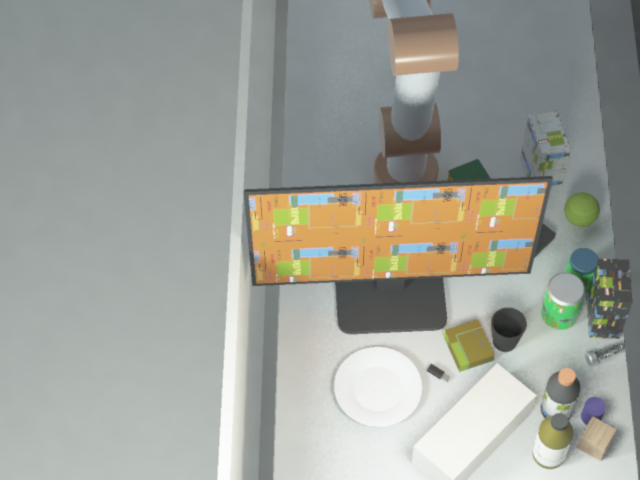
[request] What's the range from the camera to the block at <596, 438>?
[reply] 2.79 meters from the camera.
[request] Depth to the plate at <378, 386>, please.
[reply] It's roughly 2.90 meters from the lens.
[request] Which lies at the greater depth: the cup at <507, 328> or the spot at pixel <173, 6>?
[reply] That would be the spot at pixel <173, 6>.
